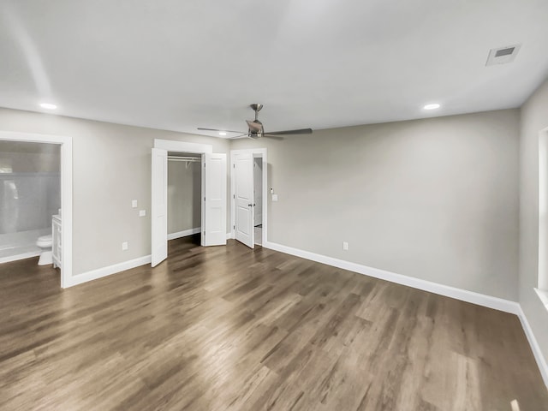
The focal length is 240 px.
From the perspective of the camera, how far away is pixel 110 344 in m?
2.36

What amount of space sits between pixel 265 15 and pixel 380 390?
2725mm

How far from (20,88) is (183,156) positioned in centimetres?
397

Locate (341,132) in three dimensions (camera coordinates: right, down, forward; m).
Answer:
(1.20, -1.31, 4.26)

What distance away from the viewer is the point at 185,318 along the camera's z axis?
2814mm

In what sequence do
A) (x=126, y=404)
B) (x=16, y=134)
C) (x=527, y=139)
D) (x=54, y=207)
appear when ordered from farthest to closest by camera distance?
(x=54, y=207)
(x=16, y=134)
(x=527, y=139)
(x=126, y=404)

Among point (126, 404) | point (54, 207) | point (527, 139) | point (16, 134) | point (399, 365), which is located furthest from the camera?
point (54, 207)

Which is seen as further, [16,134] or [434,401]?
[16,134]

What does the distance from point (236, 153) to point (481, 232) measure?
15.9 ft

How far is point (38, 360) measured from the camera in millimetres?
2145

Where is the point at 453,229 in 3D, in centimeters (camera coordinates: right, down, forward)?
(250, 34, 332)

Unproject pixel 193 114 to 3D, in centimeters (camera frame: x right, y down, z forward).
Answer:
(-115, -131, 343)

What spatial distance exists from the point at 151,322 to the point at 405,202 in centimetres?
383

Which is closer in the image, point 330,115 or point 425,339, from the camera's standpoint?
point 425,339

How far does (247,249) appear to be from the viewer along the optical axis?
5391mm

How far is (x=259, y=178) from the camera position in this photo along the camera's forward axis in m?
7.68

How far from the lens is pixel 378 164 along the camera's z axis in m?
3.91

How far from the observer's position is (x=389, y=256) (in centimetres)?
390

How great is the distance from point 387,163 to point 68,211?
4.93 m

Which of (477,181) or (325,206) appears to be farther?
(325,206)

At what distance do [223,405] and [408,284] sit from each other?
3164 millimetres

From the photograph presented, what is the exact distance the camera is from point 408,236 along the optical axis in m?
3.70

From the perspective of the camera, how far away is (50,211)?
17.9 feet
